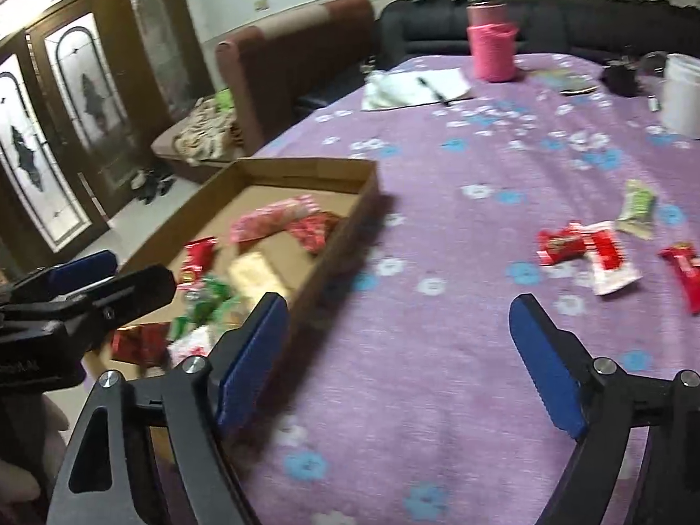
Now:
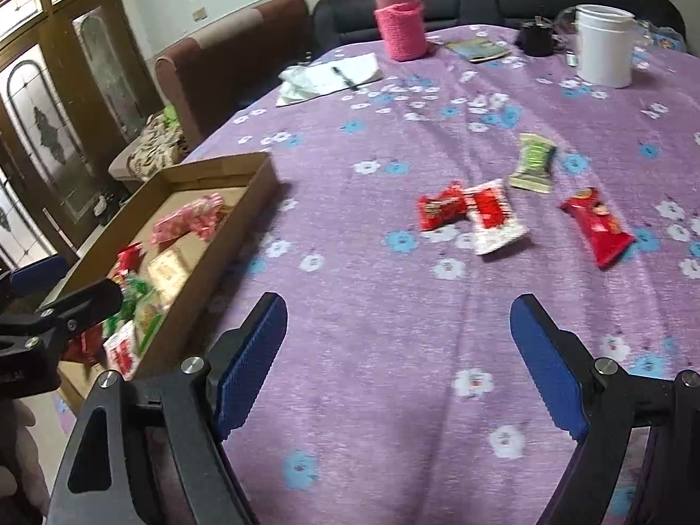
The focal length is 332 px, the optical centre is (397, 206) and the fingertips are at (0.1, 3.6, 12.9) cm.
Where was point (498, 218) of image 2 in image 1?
[614, 261]
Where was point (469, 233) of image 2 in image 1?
[587, 272]
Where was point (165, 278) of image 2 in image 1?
[253, 283]
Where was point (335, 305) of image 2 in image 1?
[461, 334]
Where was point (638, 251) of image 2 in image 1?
out of view
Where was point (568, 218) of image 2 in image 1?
[667, 265]
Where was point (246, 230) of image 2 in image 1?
[352, 242]
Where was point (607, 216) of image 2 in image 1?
out of view
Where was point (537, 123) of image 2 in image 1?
[638, 170]
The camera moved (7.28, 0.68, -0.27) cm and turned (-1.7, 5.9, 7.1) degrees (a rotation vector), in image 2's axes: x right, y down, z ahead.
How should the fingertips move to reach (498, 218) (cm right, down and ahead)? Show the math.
Match in image 1: (614, 261)
Lens distortion: too large to triangulate
Depth: about 22.3 cm
Right of the camera = (x - centre x) * depth / focal length = (498 - 397) * 22.3 / 332 = 6.8 cm
Down from the camera = (y - centre y) * depth / focal length = (218 - 206) * 22.3 / 332 = 0.8 cm
Offset = (right, down, depth) - fingertips = (6.8, 0.8, 22.3) - (0.1, 3.6, 12.9) = (6.7, -2.8, 9.4) cm
Is that point where the fingertips would close? no
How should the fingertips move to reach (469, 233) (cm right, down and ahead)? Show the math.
Match in image 1: (587, 272)
Lens distortion: too large to triangulate
Depth: about 23.8 cm
Right of the camera: about 5.3 cm
Down from the camera: about 2.0 cm
Offset = (right, down, depth) - fingertips = (5.3, 2.0, 23.8) - (0.1, 3.6, 12.9) = (5.2, -1.6, 10.9) cm
Is that point where the fingertips would close? no
